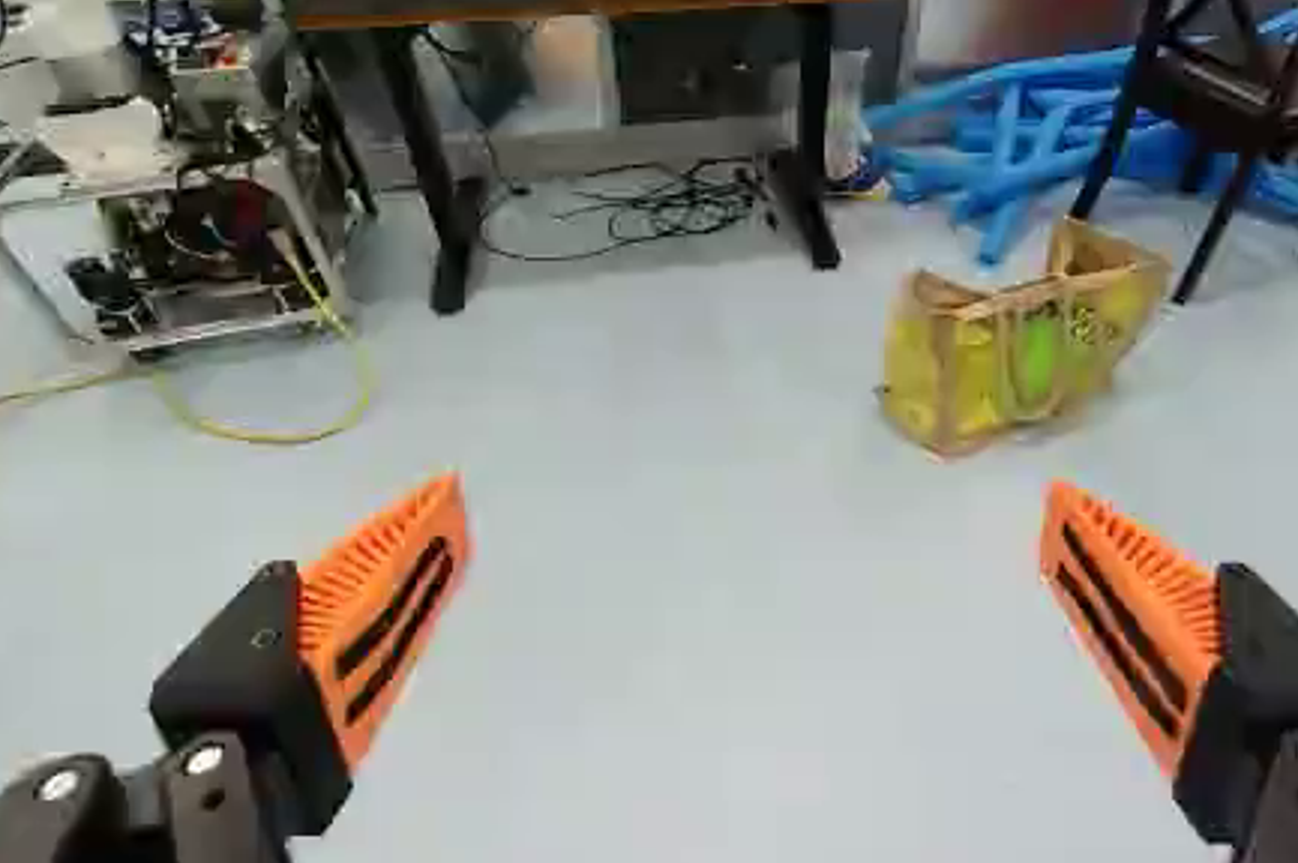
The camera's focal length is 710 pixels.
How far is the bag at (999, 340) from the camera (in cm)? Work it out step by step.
Real span ≈ 54.1 cm
Edges: (883, 382), (1168, 281)
Span in pixels = √((1168 - 883)² + (382 - 281)²) = 302 px
Distance from the camera = focal length × real span / span in pixels = 710 × 54.1 / 302 = 127.2 cm
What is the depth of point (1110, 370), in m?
1.37
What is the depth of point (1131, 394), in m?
1.45
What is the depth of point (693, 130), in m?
2.12
